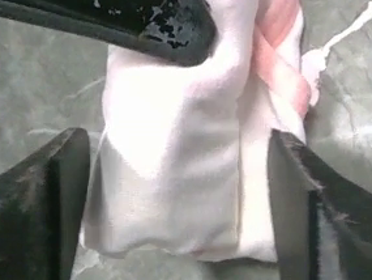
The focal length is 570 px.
From the camera, how far is the roll at (192, 142)?

14.1 cm

Please report how much more distance separates the camera from point (95, 45) than from point (353, 106).

5.6 cm

Where along the depth axis is point (307, 142), counting from the camera?

15.5 cm

